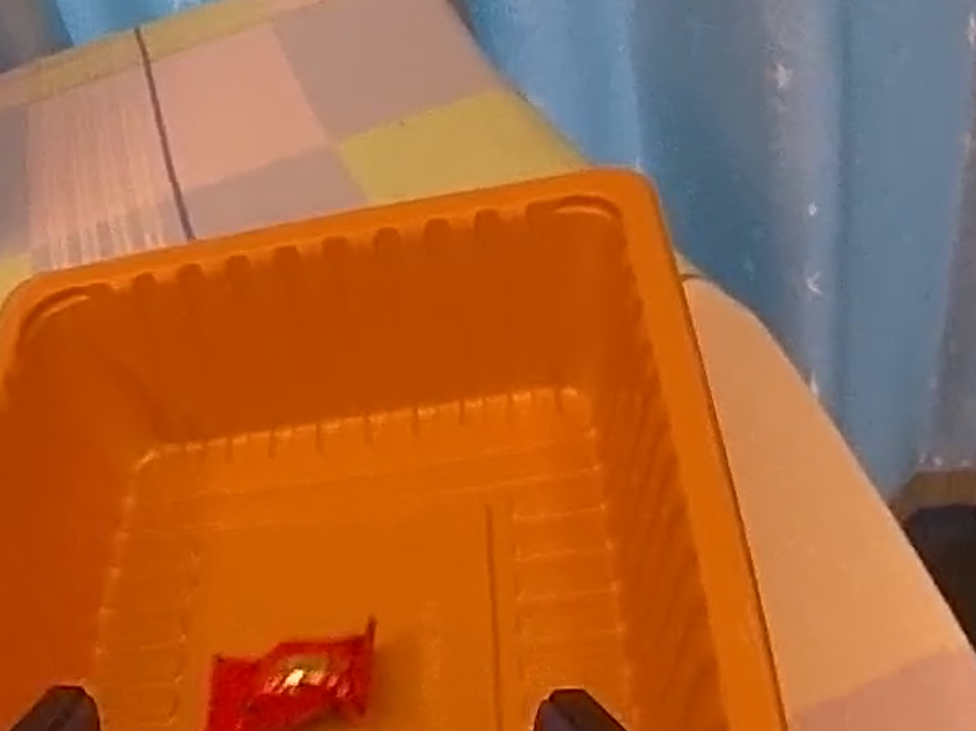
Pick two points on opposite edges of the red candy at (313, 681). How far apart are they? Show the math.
Actual size ≈ 4.5 cm
Endpoints: (211, 704), (372, 669)
Size in the image = √((372 − 211)² + (704 − 669)²) = 165 px
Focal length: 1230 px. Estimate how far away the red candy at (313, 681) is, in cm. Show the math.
Distance from the camera = focal length × actual size ÷ size in the image = 1230 × 4.5 ÷ 165 = 33.5 cm
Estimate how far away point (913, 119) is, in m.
0.832
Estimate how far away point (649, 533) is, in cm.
30.7
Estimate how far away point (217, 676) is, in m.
0.333
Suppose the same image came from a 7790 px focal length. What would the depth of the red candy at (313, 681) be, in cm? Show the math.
Distance from the camera = focal length × actual size ÷ size in the image = 7790 × 4.5 ÷ 165 = 212.5 cm
